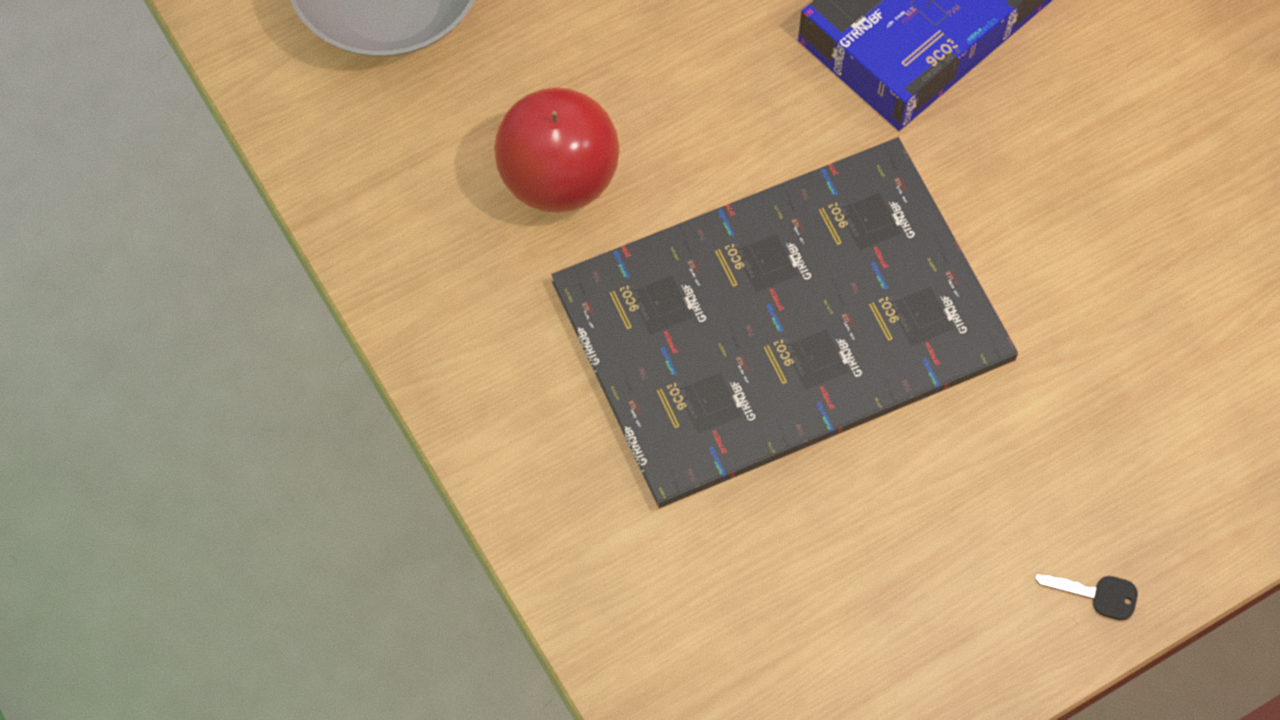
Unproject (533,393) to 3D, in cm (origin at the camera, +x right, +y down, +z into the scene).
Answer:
(-6.3, 2.0, 137.2)

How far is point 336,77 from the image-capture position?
1459 mm

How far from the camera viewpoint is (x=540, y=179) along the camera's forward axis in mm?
1367

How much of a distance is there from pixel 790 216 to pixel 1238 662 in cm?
76.8

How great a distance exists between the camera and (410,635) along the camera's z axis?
77.25 inches

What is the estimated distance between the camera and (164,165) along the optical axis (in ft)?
7.034

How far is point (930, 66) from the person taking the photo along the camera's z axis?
1419mm

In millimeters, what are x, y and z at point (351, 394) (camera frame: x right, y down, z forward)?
(-257, 31, 2051)

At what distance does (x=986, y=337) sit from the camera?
1374 millimetres

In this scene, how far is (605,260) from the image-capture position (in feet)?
4.574

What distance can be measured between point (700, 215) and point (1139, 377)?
281 mm

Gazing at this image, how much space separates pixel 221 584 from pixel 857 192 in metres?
0.808

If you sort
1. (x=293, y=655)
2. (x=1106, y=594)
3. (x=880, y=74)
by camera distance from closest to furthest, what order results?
(x=1106, y=594), (x=880, y=74), (x=293, y=655)

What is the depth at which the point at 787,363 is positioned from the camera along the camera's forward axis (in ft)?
4.485

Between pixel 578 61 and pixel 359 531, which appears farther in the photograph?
pixel 359 531

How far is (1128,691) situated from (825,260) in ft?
2.335

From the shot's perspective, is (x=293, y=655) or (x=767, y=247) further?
(x=293, y=655)
